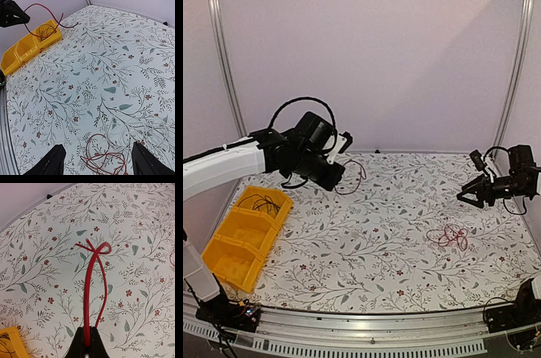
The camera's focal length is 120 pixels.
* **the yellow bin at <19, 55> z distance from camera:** 21.4 inches
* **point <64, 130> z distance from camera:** 11.6 inches
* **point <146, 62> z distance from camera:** 12.4 inches
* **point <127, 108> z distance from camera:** 10.5 inches
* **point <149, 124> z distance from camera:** 9.0 inches
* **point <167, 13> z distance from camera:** 14.0 inches
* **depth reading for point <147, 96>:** 10.4 inches
